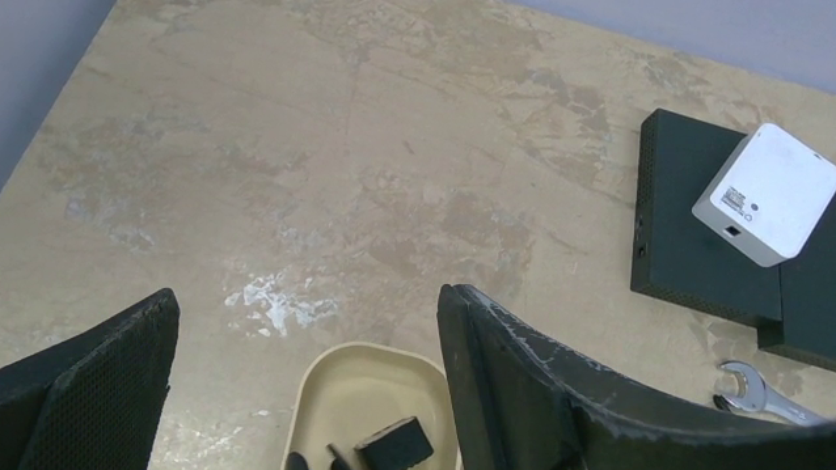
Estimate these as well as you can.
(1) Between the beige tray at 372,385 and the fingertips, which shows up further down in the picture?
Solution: The beige tray at 372,385.
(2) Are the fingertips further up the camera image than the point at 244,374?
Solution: Yes.
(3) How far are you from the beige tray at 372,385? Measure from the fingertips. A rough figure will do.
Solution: 10 inches.
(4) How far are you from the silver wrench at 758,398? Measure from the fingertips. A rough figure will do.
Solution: 16 inches.
